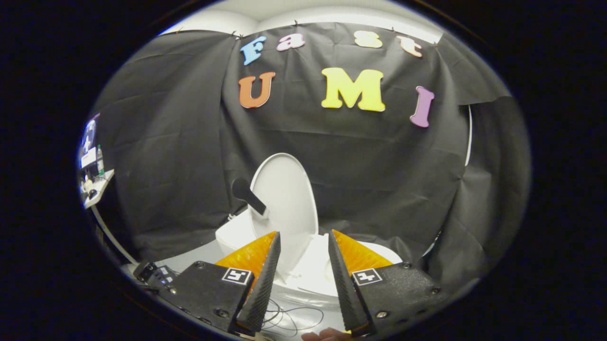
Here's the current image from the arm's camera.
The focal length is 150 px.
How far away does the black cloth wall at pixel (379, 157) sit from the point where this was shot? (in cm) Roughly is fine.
42
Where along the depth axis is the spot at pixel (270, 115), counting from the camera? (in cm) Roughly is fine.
47
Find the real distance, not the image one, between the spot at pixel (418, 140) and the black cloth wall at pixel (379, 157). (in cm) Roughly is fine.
15
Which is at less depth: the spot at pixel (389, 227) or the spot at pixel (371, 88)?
spot at pixel (371, 88)
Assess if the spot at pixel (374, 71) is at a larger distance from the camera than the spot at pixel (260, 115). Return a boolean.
False
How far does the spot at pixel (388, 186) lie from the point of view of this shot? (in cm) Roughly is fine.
43
